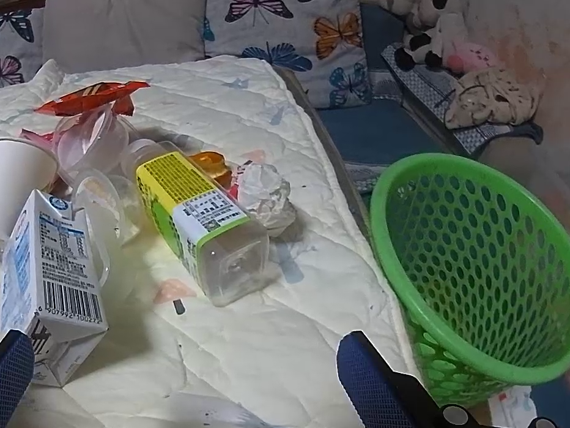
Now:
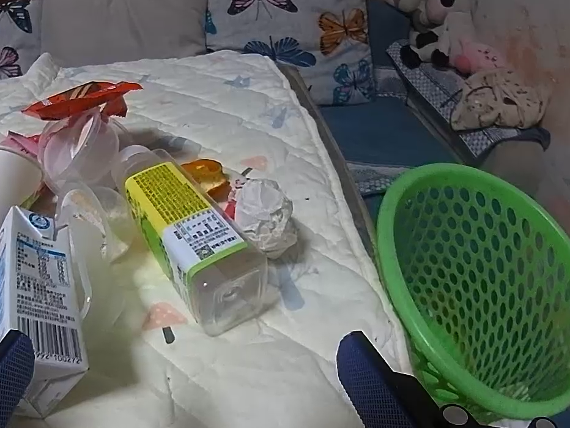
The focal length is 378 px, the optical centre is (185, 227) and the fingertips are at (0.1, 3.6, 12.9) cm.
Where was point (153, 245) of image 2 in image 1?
[163, 226]
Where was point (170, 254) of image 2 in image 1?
[180, 230]
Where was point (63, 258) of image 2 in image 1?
[82, 236]
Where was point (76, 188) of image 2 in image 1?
[91, 175]
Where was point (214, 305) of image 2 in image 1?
[221, 277]
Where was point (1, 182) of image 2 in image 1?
[19, 171]
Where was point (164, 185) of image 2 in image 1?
[171, 171]
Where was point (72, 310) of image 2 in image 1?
[92, 279]
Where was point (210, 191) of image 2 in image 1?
[214, 178]
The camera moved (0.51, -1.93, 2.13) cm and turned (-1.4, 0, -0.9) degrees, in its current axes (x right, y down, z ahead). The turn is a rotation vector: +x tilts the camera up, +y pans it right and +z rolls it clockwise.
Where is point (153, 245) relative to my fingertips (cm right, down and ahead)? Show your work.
Same point in image 1: (163, 226)
Lens distortion: small
With the camera's turn undone = (163, 226) rotated by (1.4, 0, 0.9) degrees = (163, 216)
Parallax in y = 216 - 245 = -29 px
Pixels from centre = 216 - 227 = -11 px
Depth = (focal length × move down - pixels from centre × move ahead) / parallax = (378 × (-1.93) - (-11) × 2.13) / (-29) = (-729.54 - (-23.43)) / (-29) = -706.11 / (-29) = 24.3 cm
Right of the camera = (x - centre x) × depth / focal length = (153 - 185) × 24.3 / 378 = -2.1 cm
Down from the camera = (y - centre y) × depth / focal length = (245 - 227) × 24.3 / 378 = 1.2 cm
From the fingertips = (right, down, depth) - fingertips = (-2.1, 1.2, 24.3) - (0.1, 3.6, 12.9) = (-2.2, -2.4, 11.4) cm
Would the fingertips close on that exact spot? no
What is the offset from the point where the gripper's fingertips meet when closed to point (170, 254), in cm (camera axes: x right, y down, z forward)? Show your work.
Same point in image 1: (180, 230)
Lens distortion: small
With the camera's turn undone = (180, 230) rotated by (1.4, 0, 0.9) degrees = (180, 221)
Parallax in y = 221 - 254 = -33 px
Pixels from centre = 221 - 227 = -6 px
Depth = (focal length × move down - pixels from centre × move ahead) / parallax = (378 × (-1.93) - (-6) × 2.13) / (-33) = (-729.54 - (-12.78)) / (-33) = -716.76 / (-33) = 21.7 cm
Right of the camera = (x - centre x) × depth / focal length = (170 - 185) × 21.7 / 378 = -0.9 cm
Down from the camera = (y - centre y) × depth / focal length = (254 - 227) × 21.7 / 378 = 1.6 cm
From the fingertips = (right, down, depth) - fingertips = (-0.9, 1.6, 21.7) - (0.1, 3.6, 12.9) = (-1.0, -2.0, 8.8) cm
Would the fingertips close on that exact spot? no
